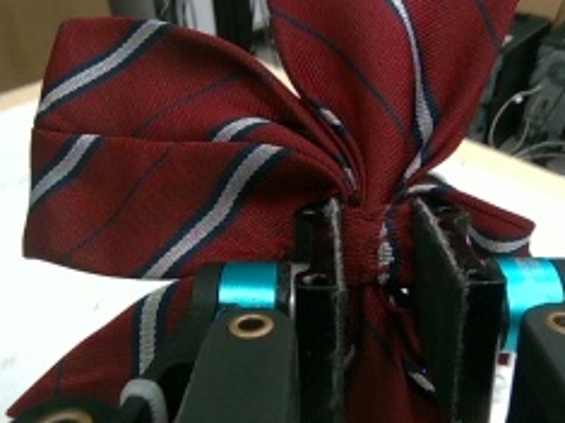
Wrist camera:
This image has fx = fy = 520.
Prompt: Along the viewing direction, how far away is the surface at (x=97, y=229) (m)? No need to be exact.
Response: about 0.13 m

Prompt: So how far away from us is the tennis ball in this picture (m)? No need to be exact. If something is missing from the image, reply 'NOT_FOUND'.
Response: NOT_FOUND

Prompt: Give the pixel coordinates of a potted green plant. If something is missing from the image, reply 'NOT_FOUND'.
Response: NOT_FOUND

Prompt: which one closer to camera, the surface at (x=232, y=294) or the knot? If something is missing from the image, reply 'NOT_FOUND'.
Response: the surface at (x=232, y=294)

